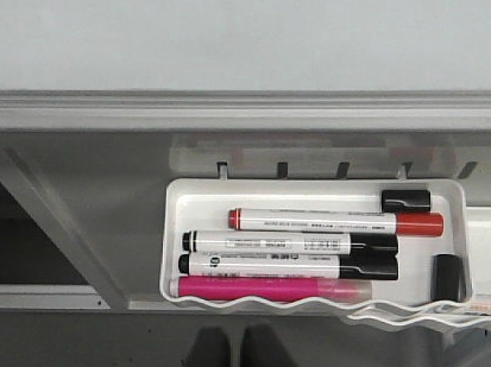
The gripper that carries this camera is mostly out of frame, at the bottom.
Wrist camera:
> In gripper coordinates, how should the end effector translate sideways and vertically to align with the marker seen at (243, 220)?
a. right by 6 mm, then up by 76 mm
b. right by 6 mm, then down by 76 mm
b
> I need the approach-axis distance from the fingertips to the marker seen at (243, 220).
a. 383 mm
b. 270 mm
b
